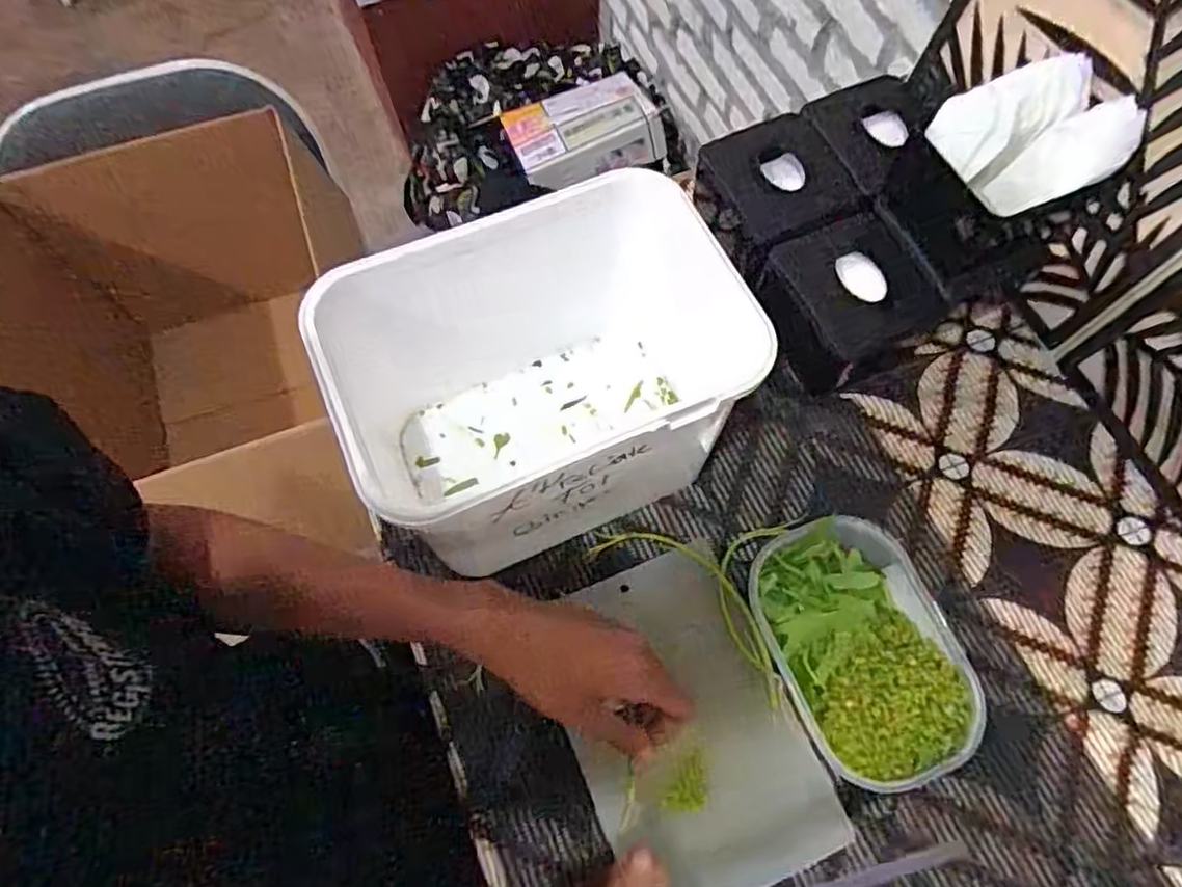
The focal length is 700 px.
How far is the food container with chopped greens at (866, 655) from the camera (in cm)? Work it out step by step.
Edges: (799, 526), (931, 782)
Actual size ≈ 22.5 cm
Size in pixels = √((931 − 799)² + (782 − 526)²) = 288 px
Distance = focal length × actual size / size in pixels = 700 × 22.5 / 288 = 54.7 cm
